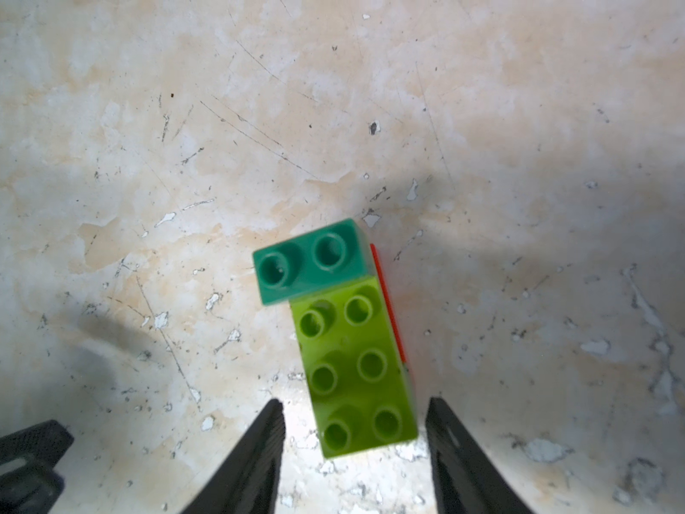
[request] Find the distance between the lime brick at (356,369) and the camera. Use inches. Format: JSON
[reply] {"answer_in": 3.5}
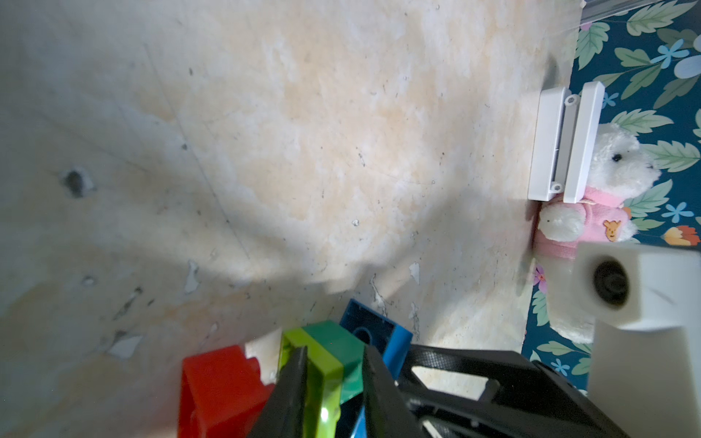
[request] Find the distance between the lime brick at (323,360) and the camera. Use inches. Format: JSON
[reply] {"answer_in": 3.6}
